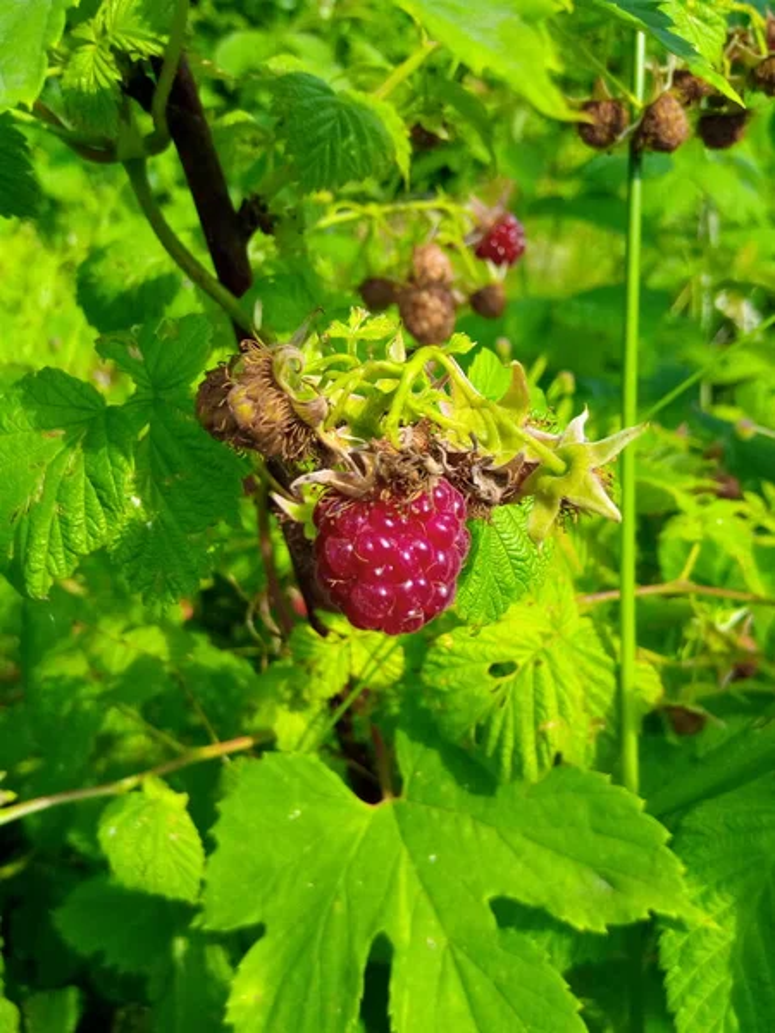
Operator: How wide is the ripe red raspberry at 391,556, for grasping purposes?
Robot: ~18 mm
Operator: distance from camera to the brown dried bud at 259,408?
Robot: ~170 mm
Operator: I'd like to know the width of the brown dried bud at 259,408.
Robot: ~14 mm
